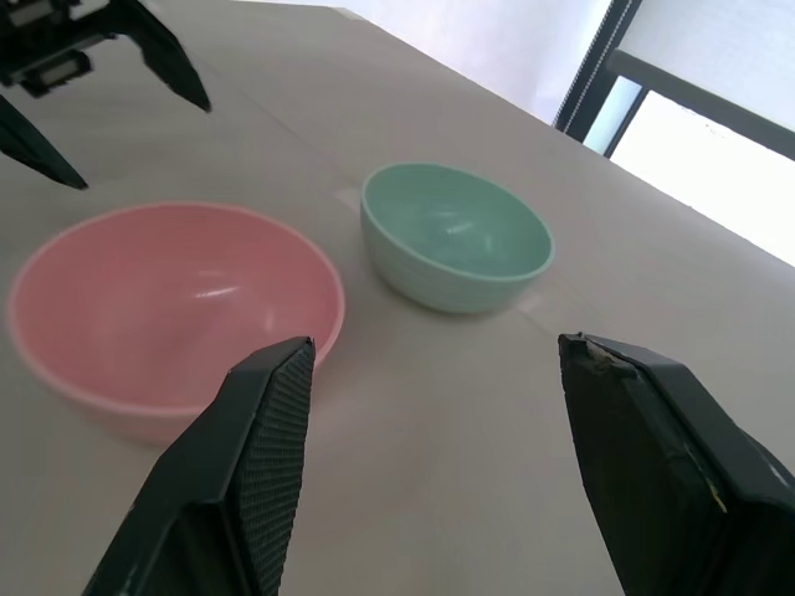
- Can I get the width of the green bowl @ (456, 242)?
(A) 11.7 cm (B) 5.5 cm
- A
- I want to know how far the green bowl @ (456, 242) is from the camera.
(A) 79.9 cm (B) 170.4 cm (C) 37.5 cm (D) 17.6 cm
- C
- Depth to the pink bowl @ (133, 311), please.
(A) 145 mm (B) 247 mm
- B
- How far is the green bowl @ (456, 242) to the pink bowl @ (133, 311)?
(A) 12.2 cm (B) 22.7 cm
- B
